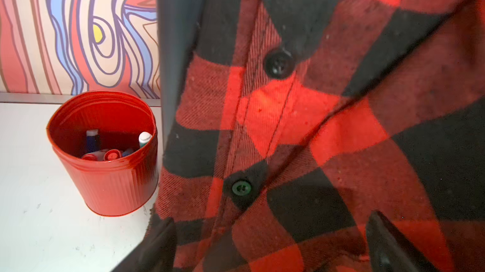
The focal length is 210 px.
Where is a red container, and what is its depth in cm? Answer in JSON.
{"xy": [117, 184], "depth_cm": 26.4}
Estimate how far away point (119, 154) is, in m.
0.24
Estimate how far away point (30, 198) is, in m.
0.31
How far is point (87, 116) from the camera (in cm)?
29.2
